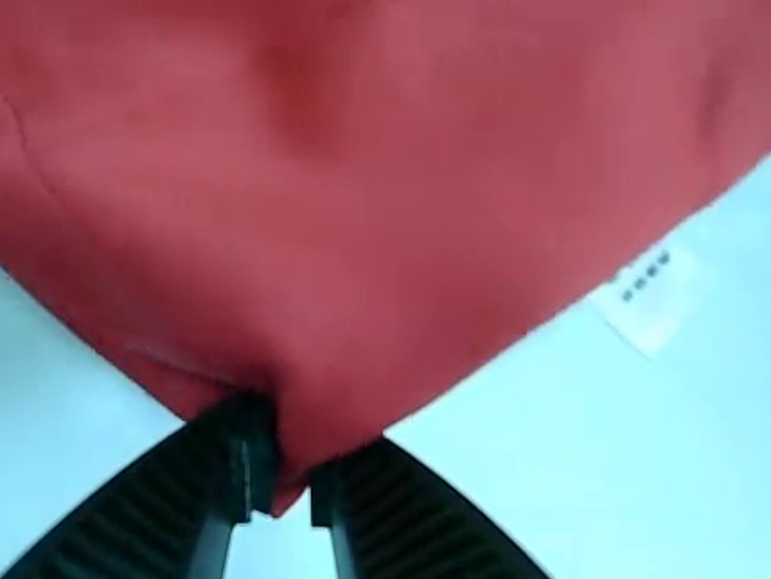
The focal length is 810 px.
Of the two, the red shirt and the small white label, which one is farther back?
Answer: The small white label.
2 inches wide hole, the small white label pass or not
Reply YES or NO.
Answer: YES.
